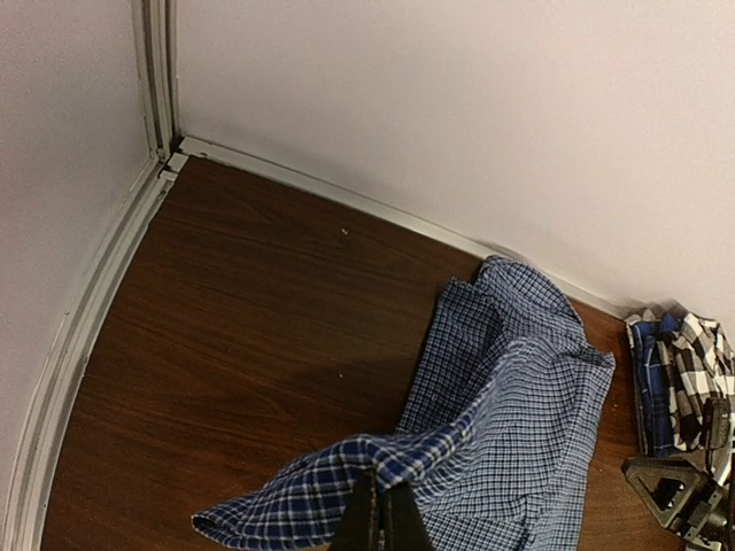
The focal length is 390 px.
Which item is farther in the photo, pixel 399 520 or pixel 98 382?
pixel 98 382

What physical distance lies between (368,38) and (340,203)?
0.20m

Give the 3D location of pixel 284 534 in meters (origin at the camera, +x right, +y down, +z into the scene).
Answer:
(-0.030, 0.079, 0.104)

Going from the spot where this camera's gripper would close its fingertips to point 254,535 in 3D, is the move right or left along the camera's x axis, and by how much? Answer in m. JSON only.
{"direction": "left", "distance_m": 0.042}

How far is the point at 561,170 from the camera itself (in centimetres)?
37.3

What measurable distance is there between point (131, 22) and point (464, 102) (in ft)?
1.06

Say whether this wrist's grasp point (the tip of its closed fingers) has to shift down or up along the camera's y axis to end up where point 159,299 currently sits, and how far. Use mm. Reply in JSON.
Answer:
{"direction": "up", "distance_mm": 42}

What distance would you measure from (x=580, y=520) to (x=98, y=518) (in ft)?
1.69

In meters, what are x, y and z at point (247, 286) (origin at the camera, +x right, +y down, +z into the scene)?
(-0.127, -0.001, 0.364)

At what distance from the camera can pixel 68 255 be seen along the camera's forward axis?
0.29 m

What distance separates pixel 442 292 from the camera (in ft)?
1.43

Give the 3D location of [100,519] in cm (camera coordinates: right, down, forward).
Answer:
(-23.9, 20.1, 23.3)

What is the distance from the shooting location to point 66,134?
0.23m

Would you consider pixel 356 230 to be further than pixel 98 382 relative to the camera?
Yes

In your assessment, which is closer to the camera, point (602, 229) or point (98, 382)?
point (98, 382)

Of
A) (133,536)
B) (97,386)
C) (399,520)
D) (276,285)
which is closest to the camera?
(399,520)

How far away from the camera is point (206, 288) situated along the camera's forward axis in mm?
348

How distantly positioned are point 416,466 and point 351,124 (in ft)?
1.18

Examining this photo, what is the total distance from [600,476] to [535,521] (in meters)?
0.16

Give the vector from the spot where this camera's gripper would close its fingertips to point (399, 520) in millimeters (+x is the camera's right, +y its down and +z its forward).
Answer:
(3, -6, -25)

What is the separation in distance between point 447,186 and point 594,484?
430 millimetres

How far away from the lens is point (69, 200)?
269 millimetres

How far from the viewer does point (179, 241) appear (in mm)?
356

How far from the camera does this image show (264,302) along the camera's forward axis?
0.36 m

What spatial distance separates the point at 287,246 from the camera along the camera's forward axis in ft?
1.30

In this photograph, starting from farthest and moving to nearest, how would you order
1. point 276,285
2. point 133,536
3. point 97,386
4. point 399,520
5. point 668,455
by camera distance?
point 668,455, point 276,285, point 97,386, point 133,536, point 399,520

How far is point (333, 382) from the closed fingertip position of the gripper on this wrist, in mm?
269
